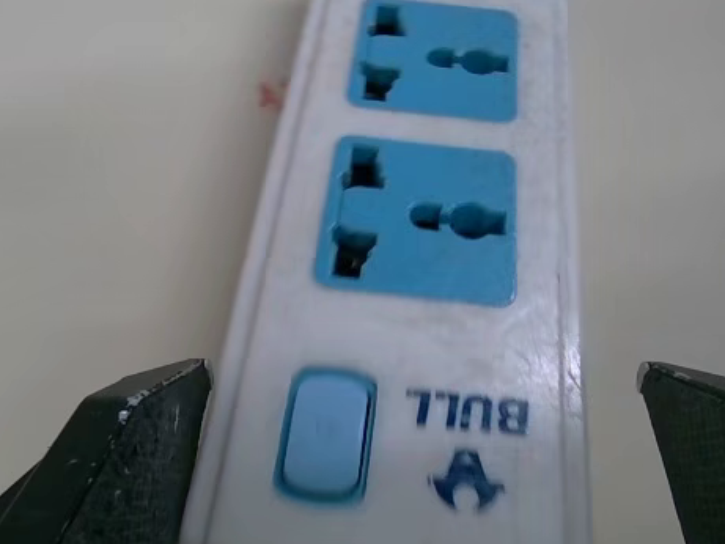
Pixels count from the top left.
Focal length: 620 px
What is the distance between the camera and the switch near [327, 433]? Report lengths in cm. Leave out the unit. 8.5
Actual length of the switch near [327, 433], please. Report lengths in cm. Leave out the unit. 1.8
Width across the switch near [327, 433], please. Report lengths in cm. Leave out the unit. 1.2
